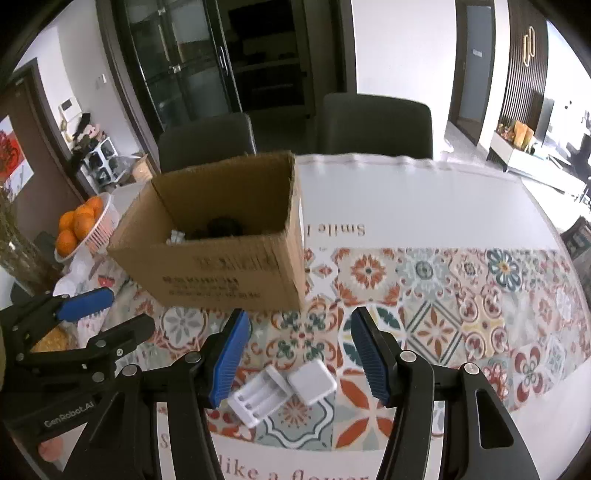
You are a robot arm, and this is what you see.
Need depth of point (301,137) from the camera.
211 cm.
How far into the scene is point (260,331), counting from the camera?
29 cm.
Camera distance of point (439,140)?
116 cm.
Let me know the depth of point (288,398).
23 cm.
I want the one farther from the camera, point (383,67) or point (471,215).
Point (383,67).
